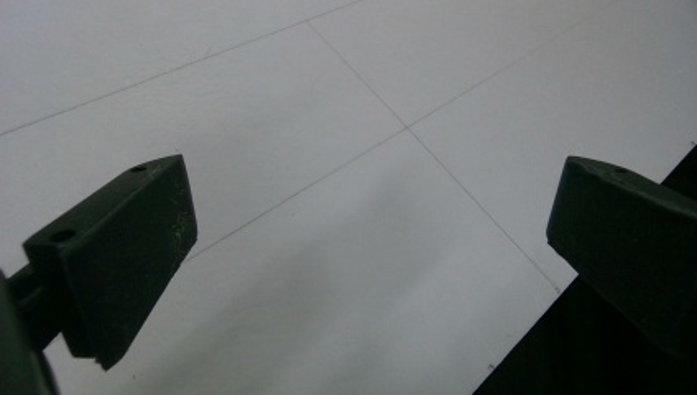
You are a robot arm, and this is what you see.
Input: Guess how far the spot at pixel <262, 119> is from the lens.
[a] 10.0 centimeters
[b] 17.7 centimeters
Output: b
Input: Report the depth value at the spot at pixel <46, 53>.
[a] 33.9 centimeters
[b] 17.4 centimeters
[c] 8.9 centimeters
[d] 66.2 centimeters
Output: b
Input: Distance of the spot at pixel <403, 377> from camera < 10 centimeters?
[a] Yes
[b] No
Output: b
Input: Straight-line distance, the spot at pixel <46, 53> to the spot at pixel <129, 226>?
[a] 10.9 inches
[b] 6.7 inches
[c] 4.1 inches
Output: b
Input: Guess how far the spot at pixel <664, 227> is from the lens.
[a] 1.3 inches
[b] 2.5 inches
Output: b
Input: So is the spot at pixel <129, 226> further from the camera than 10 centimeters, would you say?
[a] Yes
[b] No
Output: b
